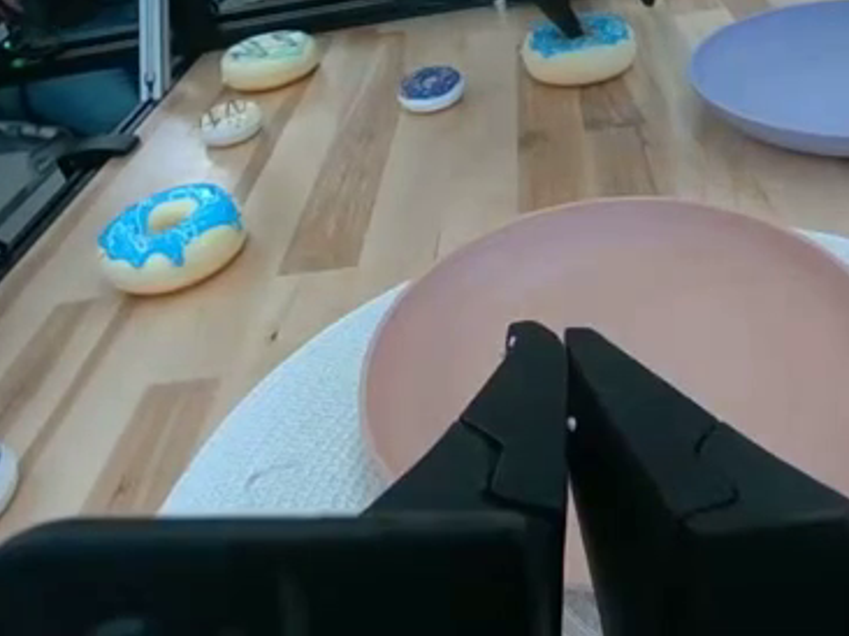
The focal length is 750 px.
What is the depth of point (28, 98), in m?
0.77
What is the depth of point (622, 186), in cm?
42.0
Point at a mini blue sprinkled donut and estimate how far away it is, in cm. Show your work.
Position in the image: (170, 242)
Edges: (100, 264), (241, 217)
Size in the image = sqrt((241 - 100)**2 + (264 - 217)**2) = 149 px
Physical size ~ 7.7 cm
Distance = focal length * physical size / size in the image = 750 * 7.7 / 149 = 38.8 cm
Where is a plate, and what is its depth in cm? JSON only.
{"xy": [840, 77], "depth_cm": 47.5}
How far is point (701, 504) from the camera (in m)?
0.06
